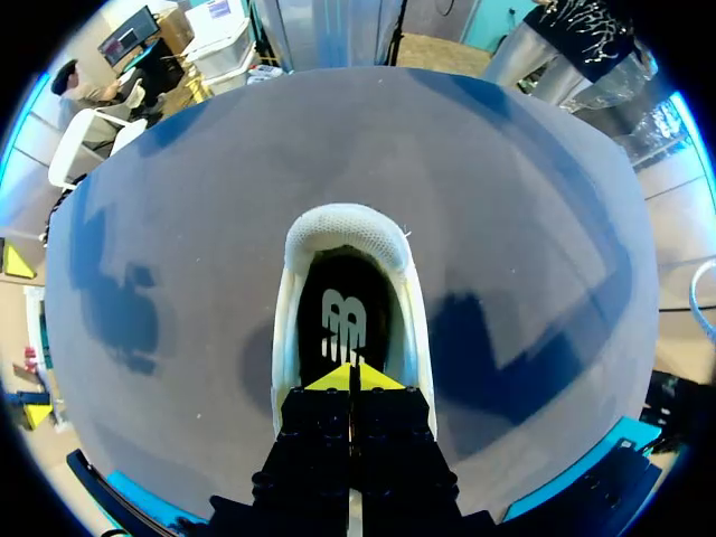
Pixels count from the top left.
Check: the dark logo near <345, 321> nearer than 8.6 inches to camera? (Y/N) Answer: Y
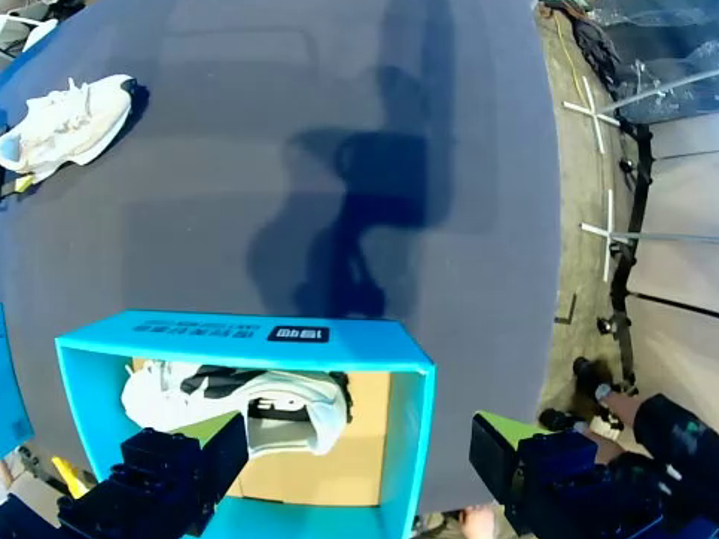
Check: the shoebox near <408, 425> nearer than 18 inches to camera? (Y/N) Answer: Y
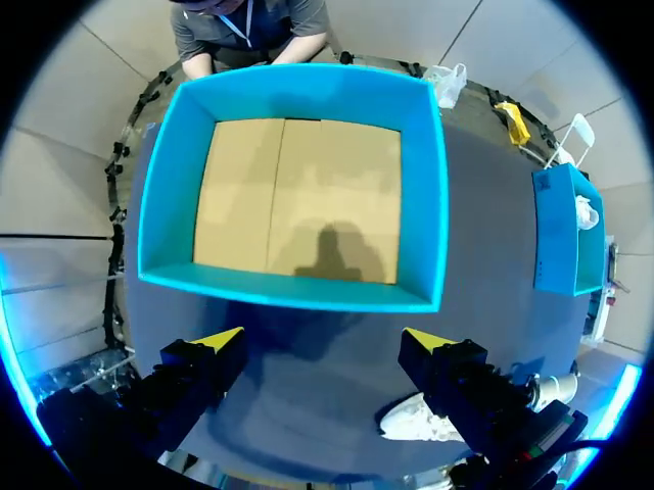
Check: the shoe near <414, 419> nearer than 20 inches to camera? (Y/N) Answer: Y
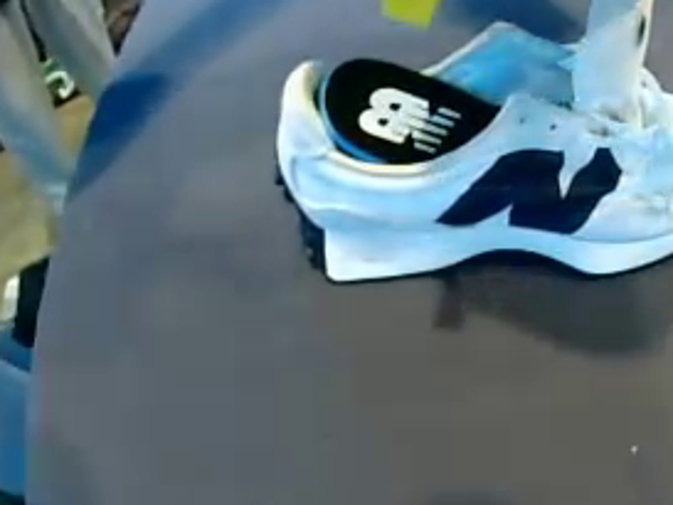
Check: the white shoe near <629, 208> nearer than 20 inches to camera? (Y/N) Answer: Y
